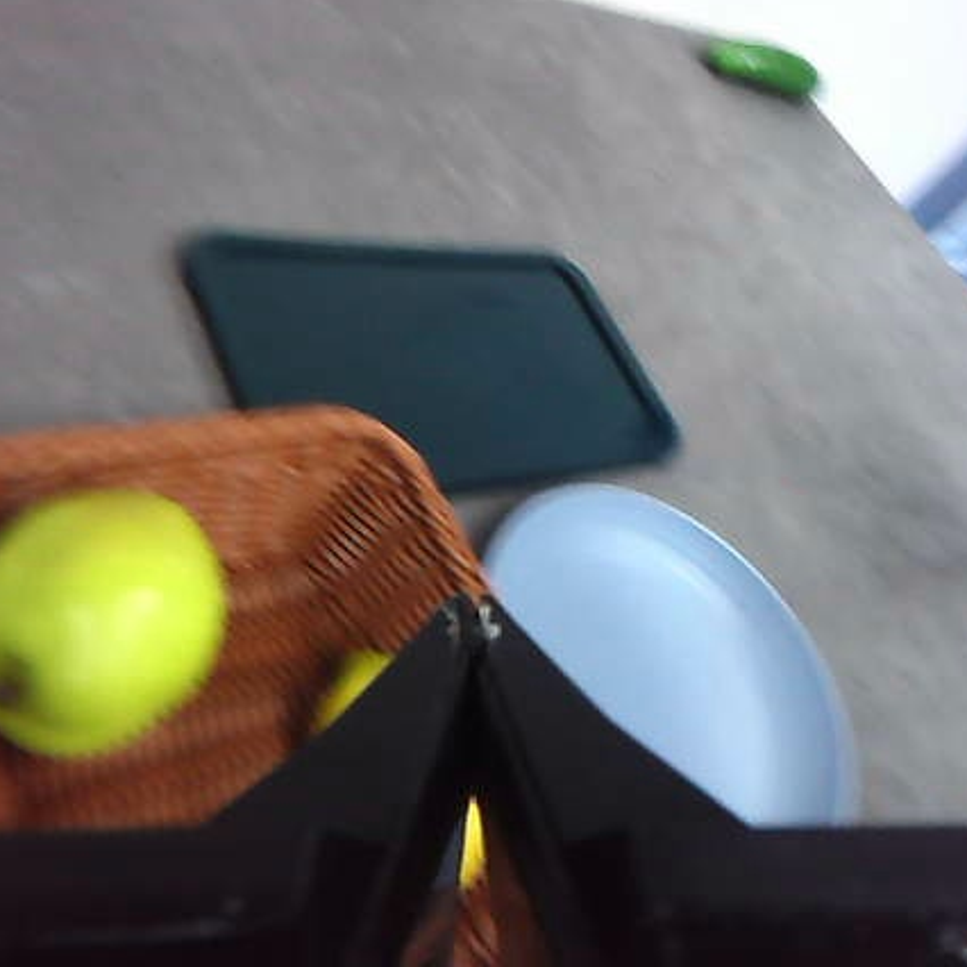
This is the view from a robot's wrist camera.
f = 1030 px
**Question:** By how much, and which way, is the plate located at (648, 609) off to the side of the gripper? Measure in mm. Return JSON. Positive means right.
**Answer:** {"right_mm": 88}

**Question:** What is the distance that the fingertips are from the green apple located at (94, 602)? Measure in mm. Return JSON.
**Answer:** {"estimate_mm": 186}

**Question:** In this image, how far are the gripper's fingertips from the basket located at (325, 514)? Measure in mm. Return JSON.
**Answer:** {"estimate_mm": 286}

